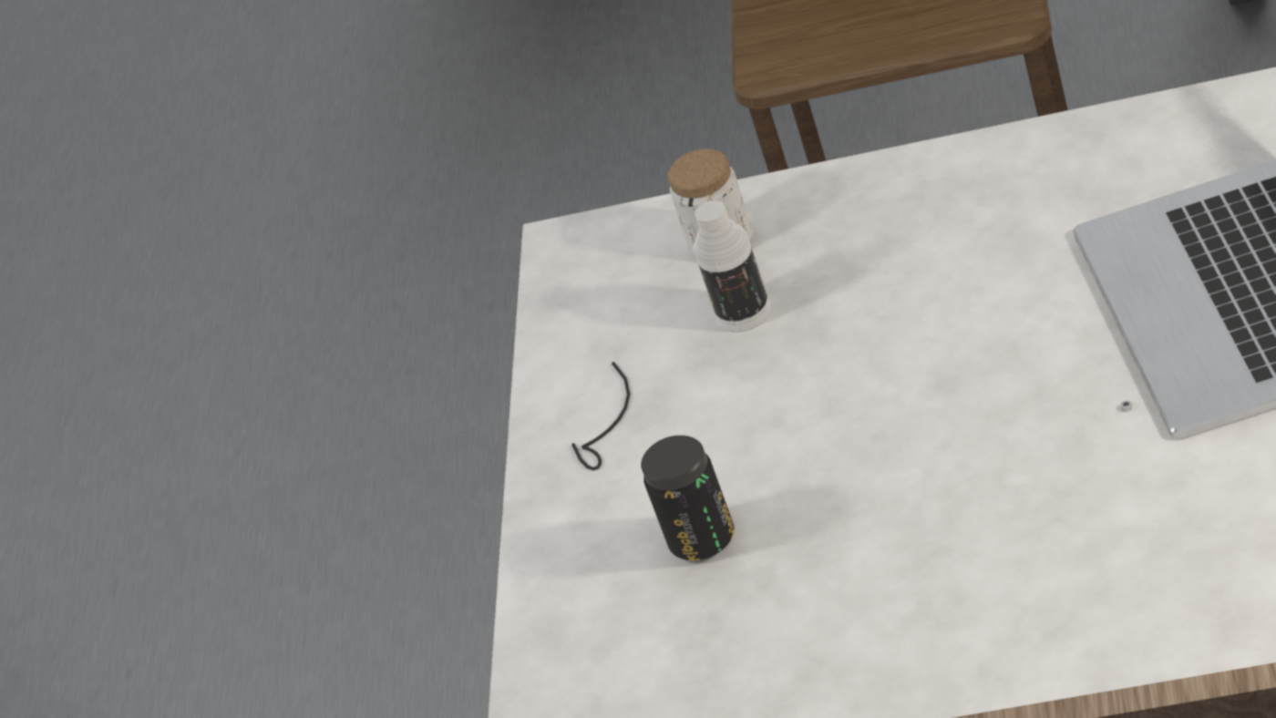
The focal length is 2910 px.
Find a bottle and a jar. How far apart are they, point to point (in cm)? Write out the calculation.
Bottle: at (729, 270), depth ≈ 280.2 cm
Jar: at (686, 497), depth ≈ 257.6 cm
Gap in the image plane ≈ 21.4 cm
Depth gap = 280.2 - 257.6 = 22.6 cm
Total distance = √(gap in the image plane² + depth gap²) = √(21.4² + 22.6²) = 31.1 cm
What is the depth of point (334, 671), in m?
4.019
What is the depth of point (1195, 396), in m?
2.599
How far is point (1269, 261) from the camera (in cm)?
270.4
